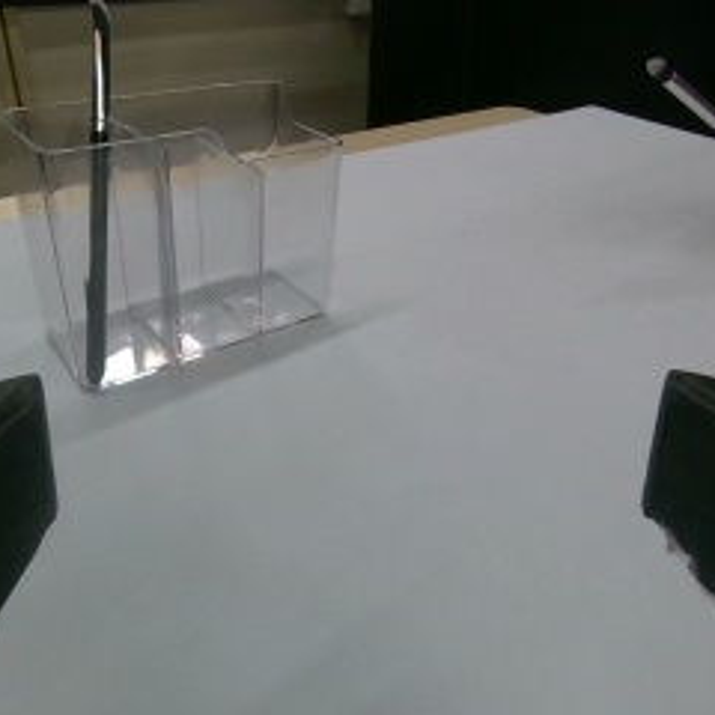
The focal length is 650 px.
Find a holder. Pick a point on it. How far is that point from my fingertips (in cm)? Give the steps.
Where the fingertips would meet: at (339, 400), depth ~ 11.4 cm
Holder: at (218, 177), depth ~ 24.8 cm
Ahead = object depth - fingertip depth = 24.8 - 11.4 = 13.4 cm
Right of the fingertips ~ -3.5 cm
Down from the fingertips ~ -7.7 cm
Total distance = sqrt(ahead**2 + right**2 + down**2) = sqrt(13.4**2 + (-3.5)**2 + (-7.7)**2) = 15.8 cm
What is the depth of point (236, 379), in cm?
28.0
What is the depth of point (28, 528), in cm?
7.9
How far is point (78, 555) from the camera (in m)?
0.203
